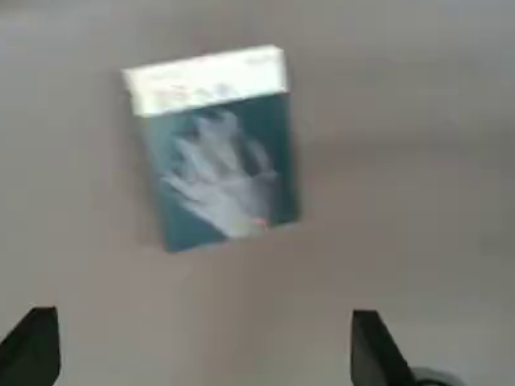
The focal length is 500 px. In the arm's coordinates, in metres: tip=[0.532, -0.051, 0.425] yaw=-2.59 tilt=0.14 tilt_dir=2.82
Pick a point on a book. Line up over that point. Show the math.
Book: at (211, 110)
Going straight down, the gripper lands at: (200, 118)
Error right in the picture ≈ 0.012 m
Error up in the picture ≈ 0.007 m
Picture right, in the arm's axes = (cos(yaw), sin(yaw)) = (cos(-2.59), sin(-2.59)) = (-0.852, -0.524)
Picture up, in the arm's axes = (-sin(yaw), cos(yaw)) = (0.524, -0.852)
Move = error right × picture right + error up × picture up = 0.012 × (-0.852, -0.524) + 0.007 × (0.524, -0.852) = (-0.007, -0.012) m
Goal = tip + move = (0.532, -0.051) + (-0.007, -0.012) = (0.525, -0.063) m
Length of the move = √((-0.007)² + (-0.012)²) = 0.014 m
Lined up to begin with (within 0.02 m)? 0.014 < 0.02, so yes
